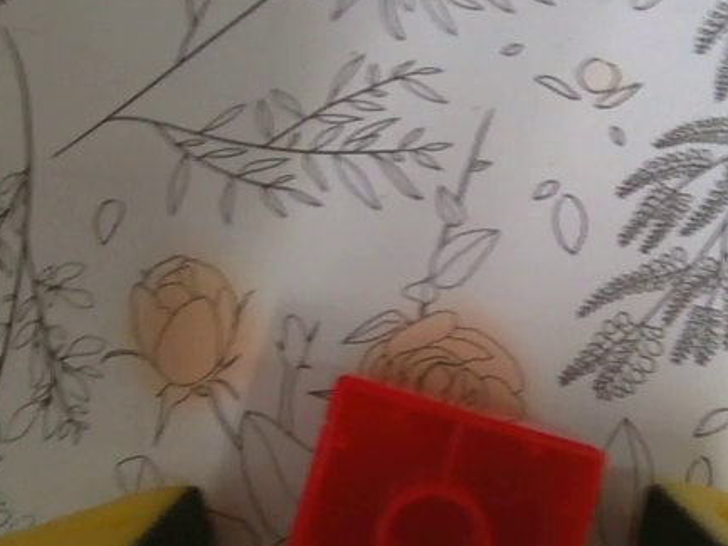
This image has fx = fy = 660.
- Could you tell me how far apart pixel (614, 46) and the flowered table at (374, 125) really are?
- ~3.9 centimetres
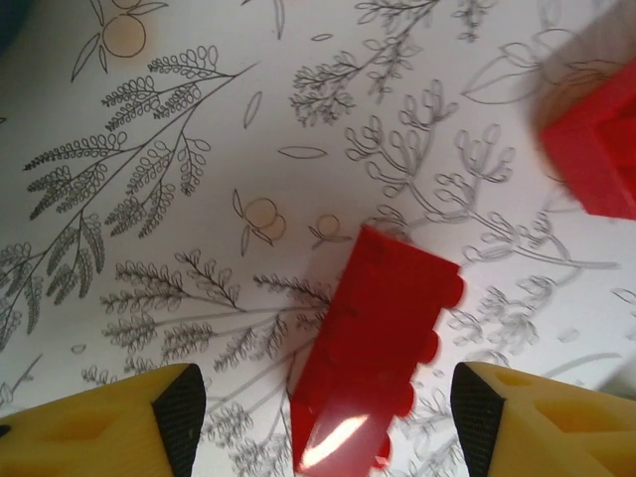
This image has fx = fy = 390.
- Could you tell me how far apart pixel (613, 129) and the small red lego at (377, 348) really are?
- ~8.4 centimetres
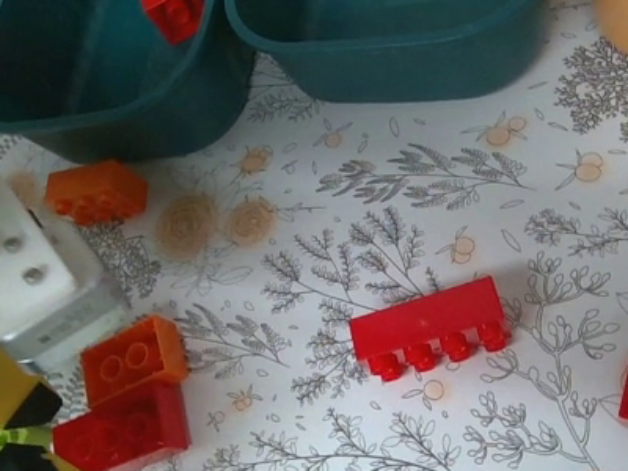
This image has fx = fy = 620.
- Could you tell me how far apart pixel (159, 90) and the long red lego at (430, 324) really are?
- ~17.6 centimetres
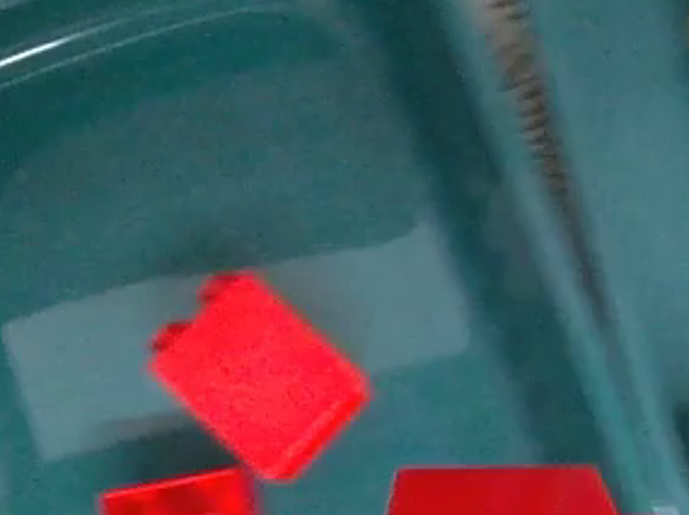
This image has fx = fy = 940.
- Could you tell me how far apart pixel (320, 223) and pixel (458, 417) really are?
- ~6.3 centimetres
